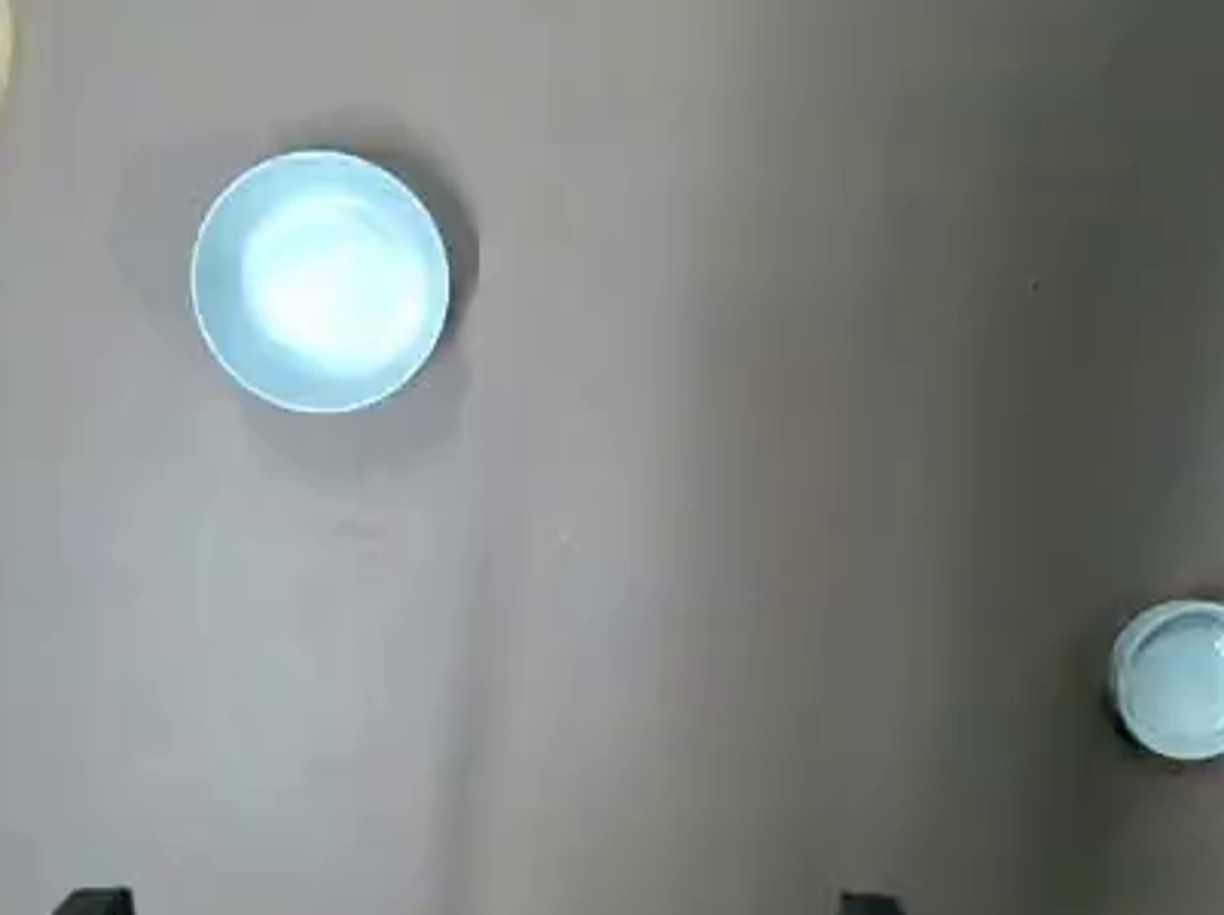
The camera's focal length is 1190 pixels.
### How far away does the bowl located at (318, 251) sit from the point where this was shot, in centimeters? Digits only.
58.5

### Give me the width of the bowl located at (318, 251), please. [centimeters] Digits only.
12.2

